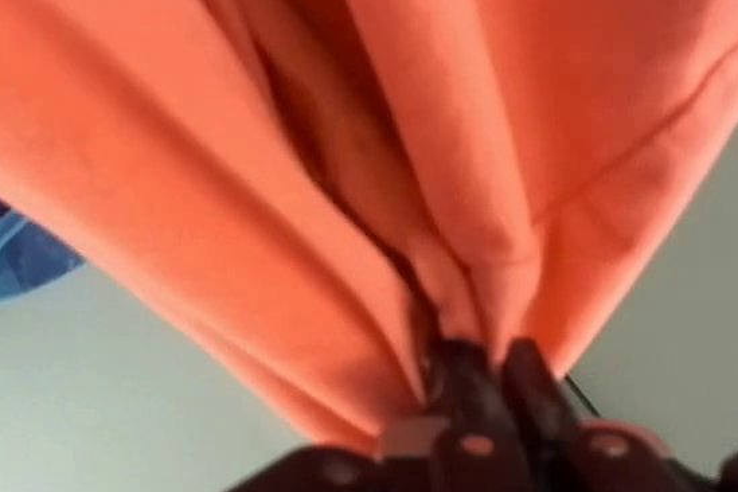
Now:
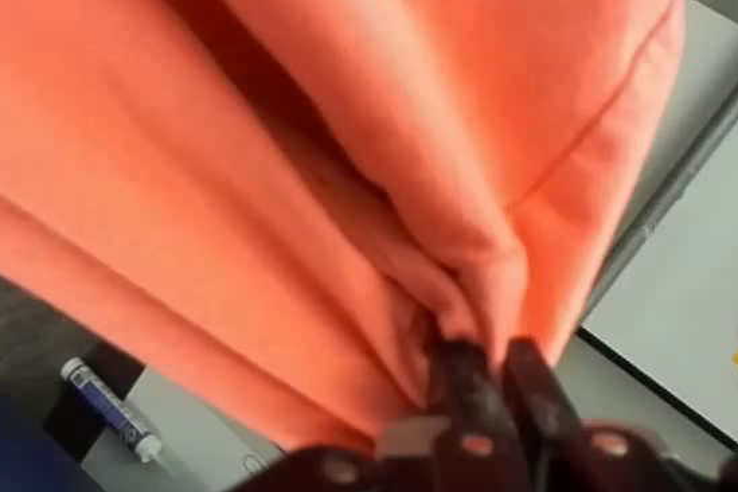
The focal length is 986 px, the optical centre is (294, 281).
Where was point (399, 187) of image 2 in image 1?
moved
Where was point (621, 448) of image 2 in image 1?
on the gripper
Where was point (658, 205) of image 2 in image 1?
out of view
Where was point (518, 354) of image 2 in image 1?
on the gripper
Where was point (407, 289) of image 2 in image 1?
moved
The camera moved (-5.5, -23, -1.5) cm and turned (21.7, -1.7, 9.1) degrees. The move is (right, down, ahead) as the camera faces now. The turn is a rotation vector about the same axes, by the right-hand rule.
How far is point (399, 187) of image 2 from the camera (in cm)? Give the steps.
Match in image 1: it moved, so can't triangulate
Estimated depth ~ 15.9 cm
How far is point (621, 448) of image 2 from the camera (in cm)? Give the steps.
Match in image 1: it moves with the camera, so can't triangulate
Estimated depth ~ 12.6 cm
